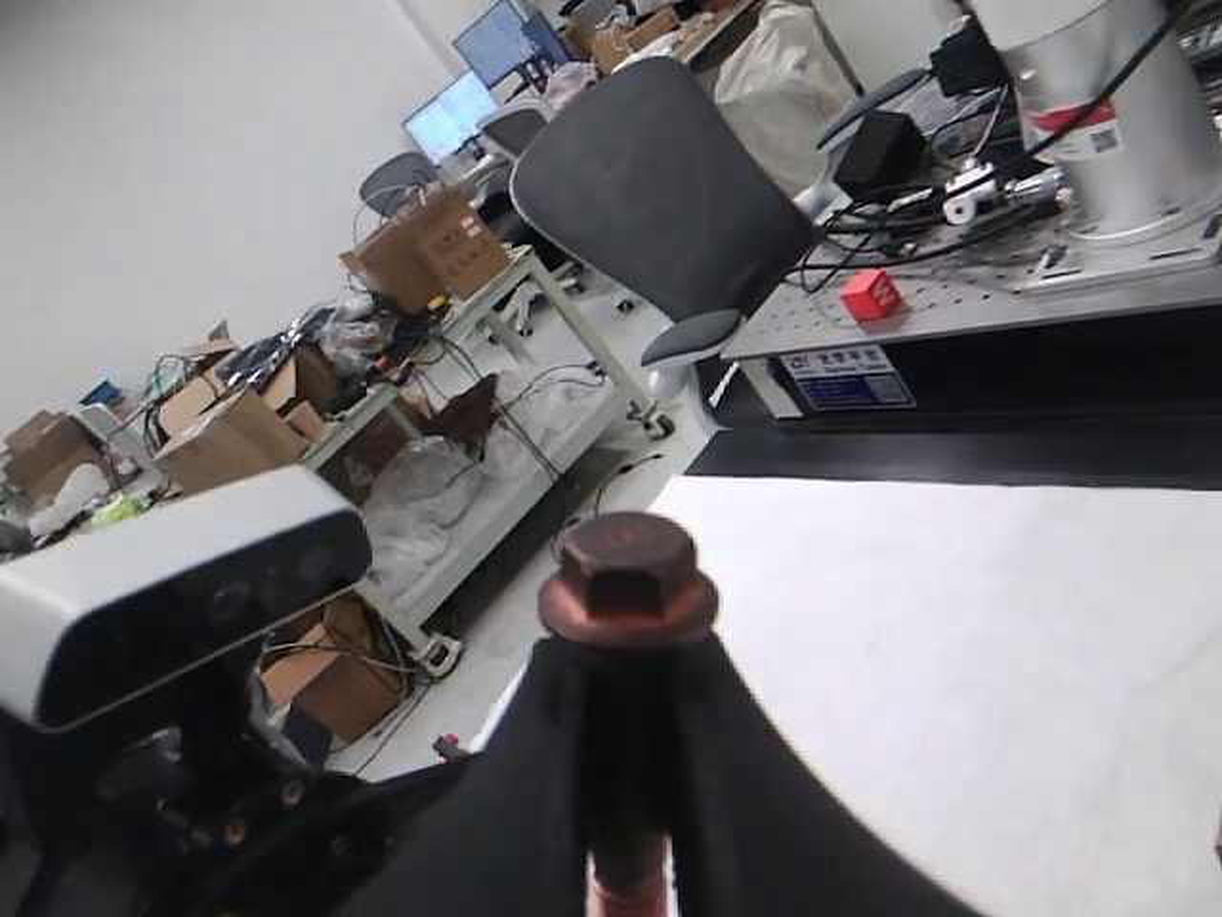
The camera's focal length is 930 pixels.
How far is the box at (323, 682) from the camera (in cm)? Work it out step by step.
Actual size ≈ 25.6 cm
Opposite edges: (286, 657), (379, 719)
Size in pixels = sqrt((379 - 286)^2 + (719 - 657)^2) = 112 px
Distance from the camera = focal length * actual size / size in pixels = 930 * 25.6 / 112 = 212.6 cm
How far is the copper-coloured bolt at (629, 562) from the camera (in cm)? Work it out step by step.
Actual size ≈ 1.5 cm
Opposite edges: (629, 514), (629, 648)
Size in pixels = 648 - 514 = 134 px
Distance from the camera = focal length * actual size / size in pixels = 930 * 1.5 / 134 = 10.4 cm
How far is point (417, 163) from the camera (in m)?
3.130
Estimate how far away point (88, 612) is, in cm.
18.5
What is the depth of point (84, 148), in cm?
280.7
